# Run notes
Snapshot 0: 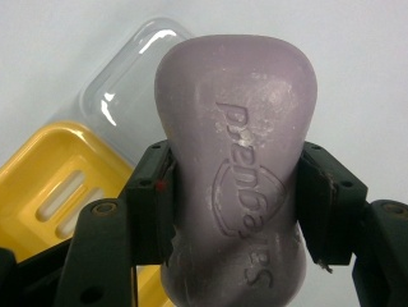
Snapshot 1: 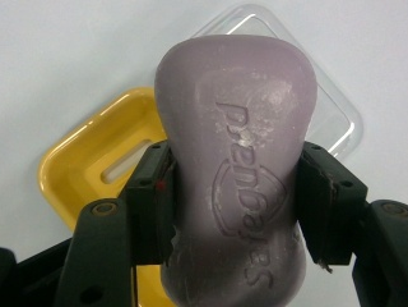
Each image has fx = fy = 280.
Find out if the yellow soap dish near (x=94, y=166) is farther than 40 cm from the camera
No.
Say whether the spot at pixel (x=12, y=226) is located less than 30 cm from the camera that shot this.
Yes.
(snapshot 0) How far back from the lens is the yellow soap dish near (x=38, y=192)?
18.5 cm.
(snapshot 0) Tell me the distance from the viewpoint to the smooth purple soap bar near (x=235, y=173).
7.2 cm.
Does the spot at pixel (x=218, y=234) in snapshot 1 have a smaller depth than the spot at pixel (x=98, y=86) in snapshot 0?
Yes.
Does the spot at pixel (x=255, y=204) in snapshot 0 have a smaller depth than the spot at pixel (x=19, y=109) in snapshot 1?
Yes.
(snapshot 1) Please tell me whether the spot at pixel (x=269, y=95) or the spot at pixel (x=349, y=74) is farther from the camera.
The spot at pixel (x=349, y=74).
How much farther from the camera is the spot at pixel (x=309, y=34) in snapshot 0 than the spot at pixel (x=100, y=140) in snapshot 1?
4.1 cm.
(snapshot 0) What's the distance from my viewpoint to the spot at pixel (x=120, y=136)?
20.0 cm.
